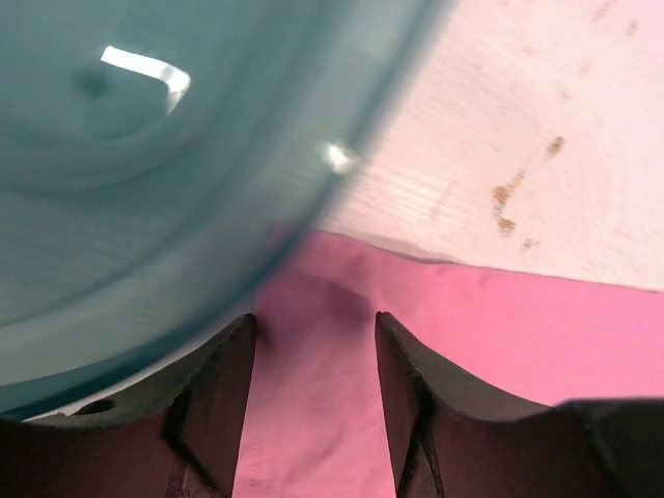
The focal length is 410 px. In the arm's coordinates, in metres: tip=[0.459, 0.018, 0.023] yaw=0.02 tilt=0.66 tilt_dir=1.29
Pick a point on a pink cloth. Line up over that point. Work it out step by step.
Pink cloth: at (550, 339)
Where the gripper would land: (311, 309)
Offset right in the picture ≈ 0.117 m
Offset up in the picture ≈ -0.025 m
Picture right, in the arm's axes = (cos(yaw), sin(yaw)) = (cos(0.02), sin(0.02)) = (1.000, 0.020)
Picture up, in the arm's axes = (-sin(yaw), cos(yaw)) = (-0.020, 1.000)
Move = offset right × picture right + offset up × picture up = 0.117 × (1.000, 0.020) + (-0.025) × (-0.020, 1.000) = (0.118, -0.023) m
New position = tip + move = (0.459, 0.018) + (0.118, -0.023) = (0.577, -0.005) m
Length of the move = √(0.118² + (-0.023)²) = 0.120 m
Lined up already (within 0.02 m)? 0.120 ≥ 0.02, so no
